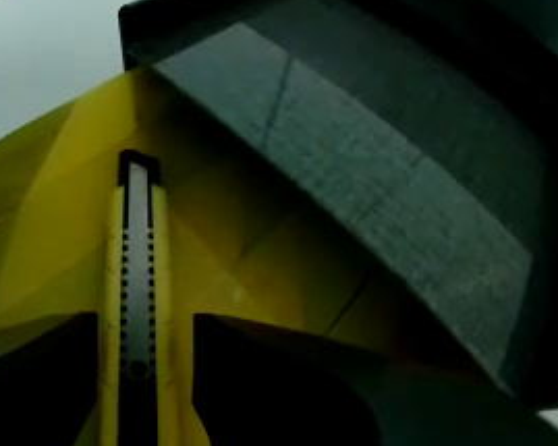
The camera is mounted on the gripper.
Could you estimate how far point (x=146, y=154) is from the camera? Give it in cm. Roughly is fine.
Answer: 15 cm
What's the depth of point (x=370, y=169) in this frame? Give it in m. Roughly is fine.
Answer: 0.12 m
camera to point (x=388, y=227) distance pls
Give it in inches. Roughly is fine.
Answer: 4 in
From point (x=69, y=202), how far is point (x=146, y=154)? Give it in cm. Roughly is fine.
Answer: 5 cm
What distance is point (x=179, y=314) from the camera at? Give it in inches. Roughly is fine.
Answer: 5 in
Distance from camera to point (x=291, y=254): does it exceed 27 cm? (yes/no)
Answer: No
